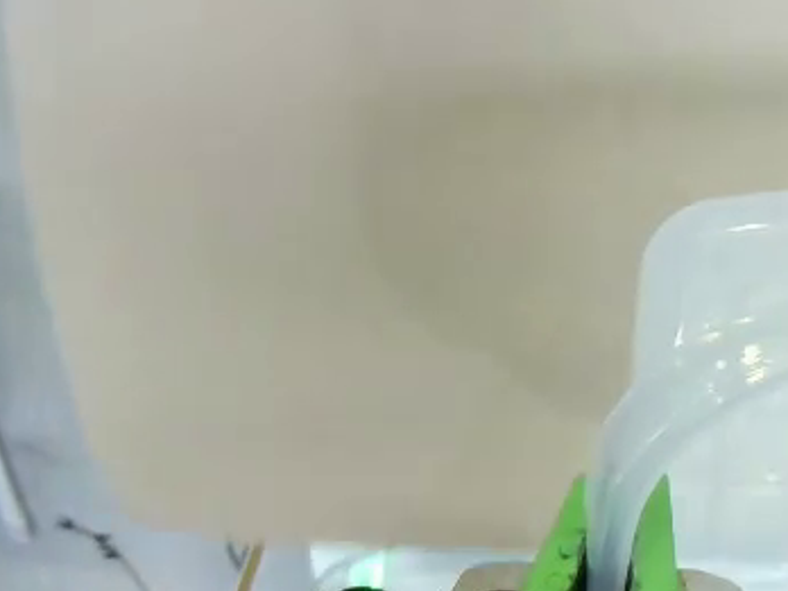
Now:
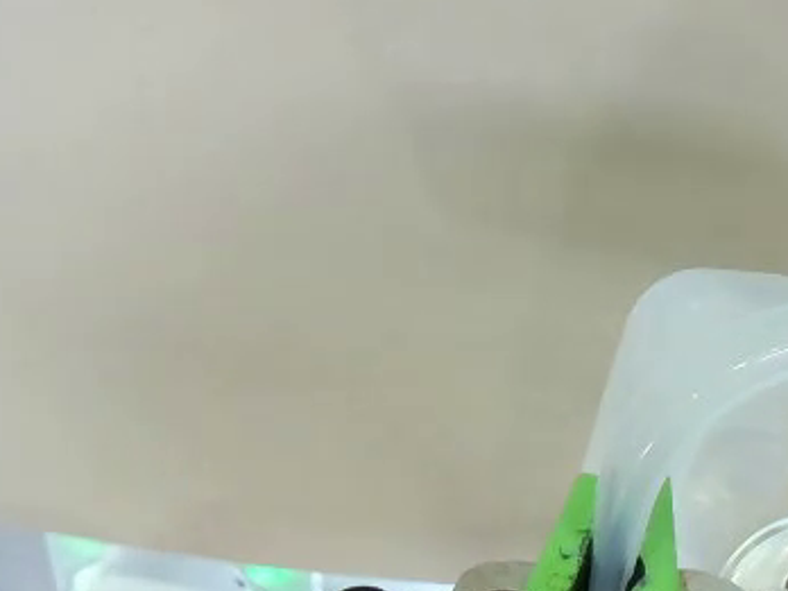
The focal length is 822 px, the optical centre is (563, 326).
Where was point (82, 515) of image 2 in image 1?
[474, 523]
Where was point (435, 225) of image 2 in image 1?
out of view
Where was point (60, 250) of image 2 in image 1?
[500, 137]
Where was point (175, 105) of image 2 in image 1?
out of view
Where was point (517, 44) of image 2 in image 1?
out of view
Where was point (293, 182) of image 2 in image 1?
out of view
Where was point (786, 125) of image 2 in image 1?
out of view
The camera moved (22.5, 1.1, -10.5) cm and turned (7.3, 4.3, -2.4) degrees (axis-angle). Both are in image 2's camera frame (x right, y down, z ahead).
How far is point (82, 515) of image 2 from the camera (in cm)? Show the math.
In image 1: (474, 523)
Lens distortion: too large to triangulate
Estimated depth ~ 43.2 cm
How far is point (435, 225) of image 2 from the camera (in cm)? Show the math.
In image 1: out of view, so can't triangulate
Estimated depth ~ 38.5 cm
